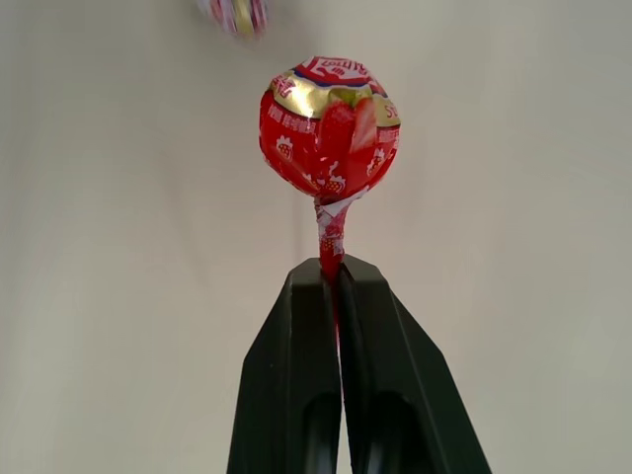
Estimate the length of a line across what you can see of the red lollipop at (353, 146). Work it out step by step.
Physical size ≈ 2.7 cm
Opposite edges: (290, 183), (400, 121)
Size in the image = √((400 - 290)² + (183 - 121)²) = 126 px
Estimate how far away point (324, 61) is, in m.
0.082
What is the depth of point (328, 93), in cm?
7.5
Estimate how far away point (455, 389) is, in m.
0.063
